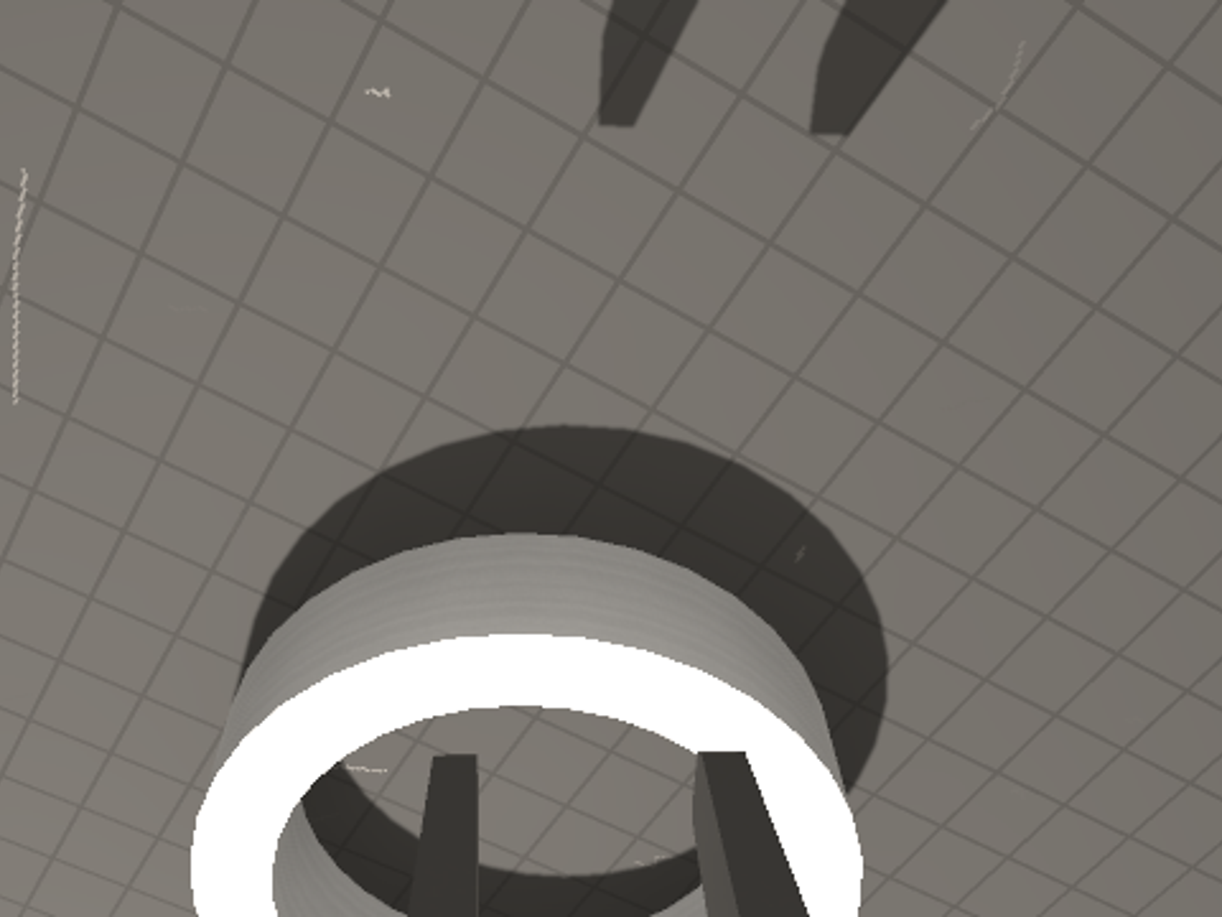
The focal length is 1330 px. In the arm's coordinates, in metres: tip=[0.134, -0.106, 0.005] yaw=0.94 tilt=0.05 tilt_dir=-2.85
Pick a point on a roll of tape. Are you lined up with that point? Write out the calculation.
Roll of tape: pixel (510, 650)
Going straight down, the gripper lands at: (573, 454)
Error right in the image ≈ -0.008 m
Error up in the image ≈ -0.016 m
Image right, in the arm's axes = (cos(yaw), sin(yaw)) = (cos(0.94), sin(0.94)) = (0.590, 0.808)
Image up, in the arm's axes = (-sin(yaw), cos(yaw)) = (-0.808, 0.590)
Move = error right × image right + error up × image up = -0.008 × (0.590, 0.808) + (-0.016) × (-0.808, 0.590) = (0.008, -0.016) m
Target = tip + move = (0.134, -0.106) + (0.008, -0.016) = (0.142, -0.122) m
Distance to move = √(0.008² + (-0.016)²) = 0.018 m
Lined up (within 0.02 m)? 0.018 < 0.02, so yes
